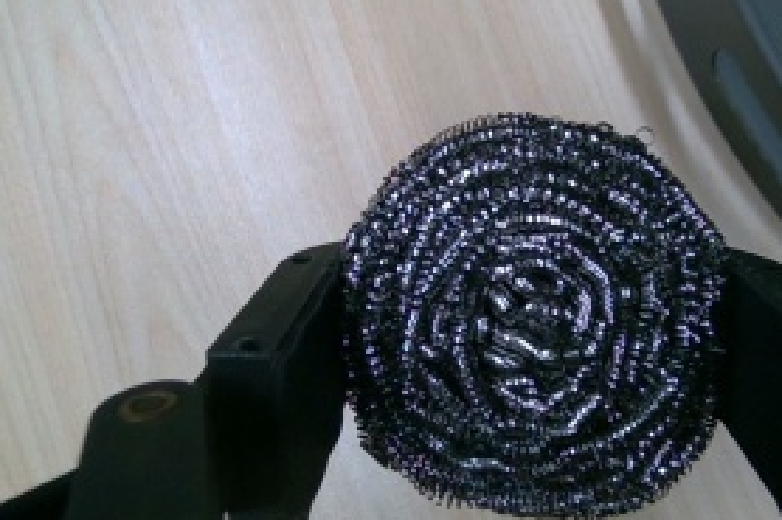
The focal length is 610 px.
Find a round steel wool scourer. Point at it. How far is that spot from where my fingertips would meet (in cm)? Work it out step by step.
Where the fingertips would meet: pixel (514, 274), depth ≈ 11.2 cm
Round steel wool scourer: pixel (535, 245), depth ≈ 7.1 cm
Forward = object depth - fingertip depth = 7.1 - 11.2 = -4.1 cm
Right of the fingertips ≈ -0.1 cm
Down from the fingertips ≈ -0.6 cm
Total distance = √(forward² + right² + down²) = √((-4.1)² + (-0.1)² + (-0.6)²) = 4.1 cm
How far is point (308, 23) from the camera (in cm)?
17.3
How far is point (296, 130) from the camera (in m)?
0.173
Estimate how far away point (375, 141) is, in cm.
17.3
